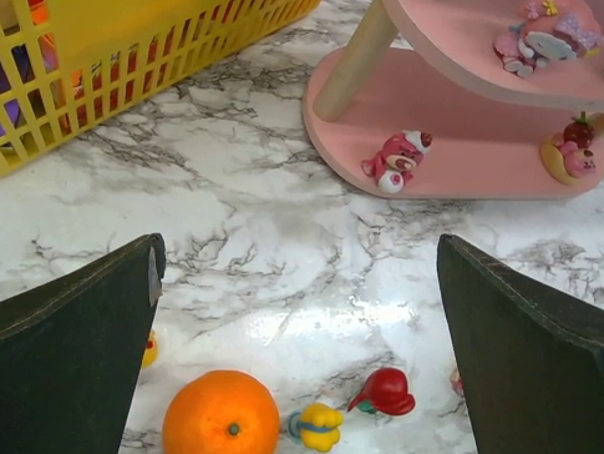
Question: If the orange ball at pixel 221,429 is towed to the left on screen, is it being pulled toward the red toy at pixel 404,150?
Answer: no

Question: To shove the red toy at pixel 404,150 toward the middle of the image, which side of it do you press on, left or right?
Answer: right

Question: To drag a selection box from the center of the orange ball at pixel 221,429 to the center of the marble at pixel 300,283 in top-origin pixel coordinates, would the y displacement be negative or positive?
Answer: negative

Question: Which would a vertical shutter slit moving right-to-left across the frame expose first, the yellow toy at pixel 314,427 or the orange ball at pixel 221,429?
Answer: the yellow toy

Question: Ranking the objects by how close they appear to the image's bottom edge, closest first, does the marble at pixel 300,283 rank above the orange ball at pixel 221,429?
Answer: no

